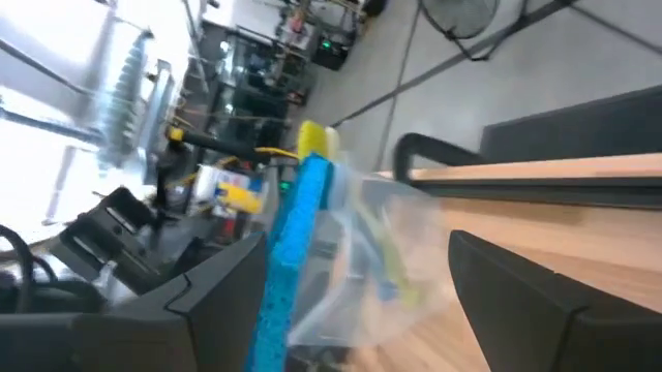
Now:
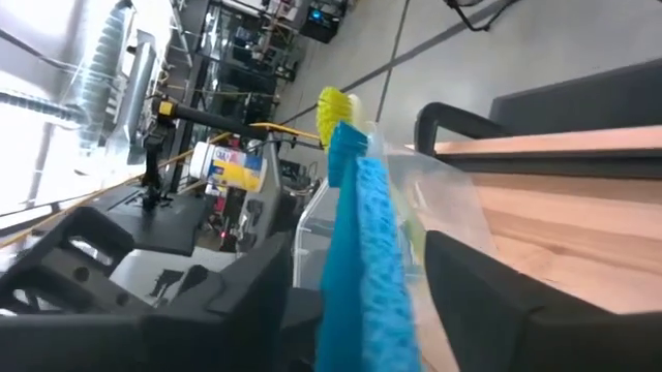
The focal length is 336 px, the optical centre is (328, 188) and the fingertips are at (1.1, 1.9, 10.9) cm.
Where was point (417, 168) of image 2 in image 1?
[386, 193]
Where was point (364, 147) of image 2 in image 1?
[331, 175]
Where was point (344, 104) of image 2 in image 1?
[320, 136]
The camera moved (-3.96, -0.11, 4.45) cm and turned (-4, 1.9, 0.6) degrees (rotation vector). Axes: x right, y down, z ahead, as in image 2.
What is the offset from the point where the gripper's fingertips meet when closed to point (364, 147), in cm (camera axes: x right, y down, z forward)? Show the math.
In image 1: (331, 175)
Lens distortion: small
With the camera's turn undone = (331, 175) rotated by (4, -1.9, -0.6) degrees = (320, 151)
Shift in x = 320 - 364 = -44 px
Pixels from centre = 320 - 328 = -8 px
Depth = (focal length * move right - pixels from centre * move ahead) / shift = (336 * (-3.96) - (-8) * 4.45) / (-44) = (-1330.56 - (-35.6)) / (-44) = -1294.96 / (-44) = 29.4 cm
Right of the camera = (x - centre x) * depth / focal length = (364 - 328) * 29.4 / 336 = 3.1 cm
Down from the camera = (y - centre y) * depth / focal length = (147 - 188) * 29.4 / 336 = -3.6 cm
From the fingertips = (right, down, depth) - fingertips = (3.1, -3.6, 29.4) - (1.1, 1.9, 10.9) = (2.0, -5.5, 18.5) cm
Between the fingers? no
